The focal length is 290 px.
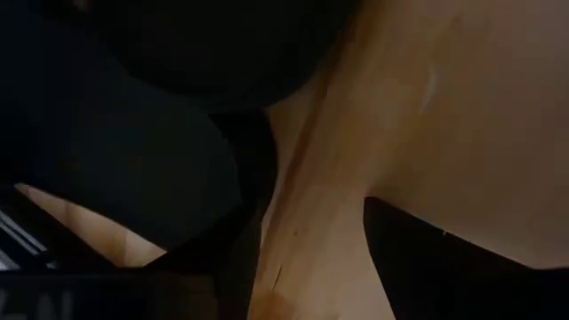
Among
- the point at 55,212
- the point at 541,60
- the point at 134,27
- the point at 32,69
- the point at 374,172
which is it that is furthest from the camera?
the point at 55,212

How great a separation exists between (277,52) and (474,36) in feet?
0.19

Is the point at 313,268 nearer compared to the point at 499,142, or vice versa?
the point at 499,142

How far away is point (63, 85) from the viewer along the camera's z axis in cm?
15.9

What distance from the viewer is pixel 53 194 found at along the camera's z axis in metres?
0.20

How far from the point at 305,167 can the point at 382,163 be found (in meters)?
0.03

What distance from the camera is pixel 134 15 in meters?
0.12

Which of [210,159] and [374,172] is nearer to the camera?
[374,172]

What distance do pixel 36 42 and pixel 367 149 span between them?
0.18m

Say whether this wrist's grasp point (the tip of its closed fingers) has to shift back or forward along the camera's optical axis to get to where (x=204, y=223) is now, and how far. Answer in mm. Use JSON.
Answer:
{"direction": "forward", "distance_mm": 36}

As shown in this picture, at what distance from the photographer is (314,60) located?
0.319 feet

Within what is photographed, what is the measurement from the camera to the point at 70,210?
7.89 inches

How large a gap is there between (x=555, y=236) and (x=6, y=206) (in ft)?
0.97

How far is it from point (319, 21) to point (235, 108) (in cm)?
4.6

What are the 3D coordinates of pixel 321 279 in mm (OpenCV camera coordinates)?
(15, 51, 126)

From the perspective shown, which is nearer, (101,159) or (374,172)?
(374,172)

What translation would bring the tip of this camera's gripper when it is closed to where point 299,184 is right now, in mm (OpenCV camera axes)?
(-5, -10, 6)

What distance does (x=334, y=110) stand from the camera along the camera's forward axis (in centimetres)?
10.1

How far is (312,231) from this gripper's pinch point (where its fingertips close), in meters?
0.01

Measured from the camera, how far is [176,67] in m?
0.12

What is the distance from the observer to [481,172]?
85 millimetres

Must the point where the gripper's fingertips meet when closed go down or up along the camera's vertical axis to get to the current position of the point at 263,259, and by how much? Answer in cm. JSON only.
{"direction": "down", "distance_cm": 2.7}

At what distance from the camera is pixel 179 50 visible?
0.12 meters

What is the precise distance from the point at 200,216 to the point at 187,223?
0.01m

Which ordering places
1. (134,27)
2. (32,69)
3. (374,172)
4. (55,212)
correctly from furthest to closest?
(55,212), (32,69), (134,27), (374,172)

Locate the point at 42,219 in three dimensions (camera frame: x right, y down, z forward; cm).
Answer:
(-17.6, 4.0, 20.5)

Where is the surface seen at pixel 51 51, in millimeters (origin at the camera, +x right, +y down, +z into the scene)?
(-126, -60, 152)
